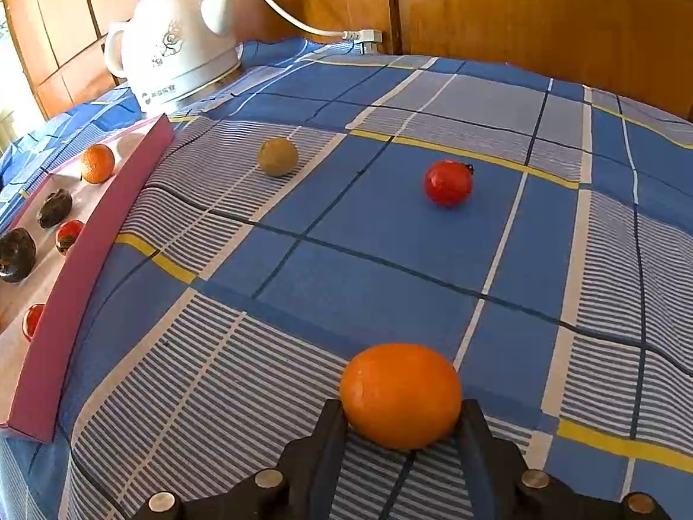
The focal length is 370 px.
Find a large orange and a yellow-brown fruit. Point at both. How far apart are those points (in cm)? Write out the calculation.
Large orange: at (401, 395), depth ~ 10.6 cm
Yellow-brown fruit: at (278, 156), depth ~ 20.2 cm
Difference in the image plane ~ 14.2 cm
Depth difference = 20.2 - 10.6 = 9.6 cm
Distance = sqrt(difference in the image plane**2 + depth difference**2) = sqrt(14.2**2 + 9.6**2) = 17.1 cm
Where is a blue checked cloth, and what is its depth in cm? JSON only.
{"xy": [676, 266], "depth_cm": 16.4}
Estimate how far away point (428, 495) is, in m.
0.110
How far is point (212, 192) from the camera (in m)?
0.211
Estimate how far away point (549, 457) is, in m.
0.114
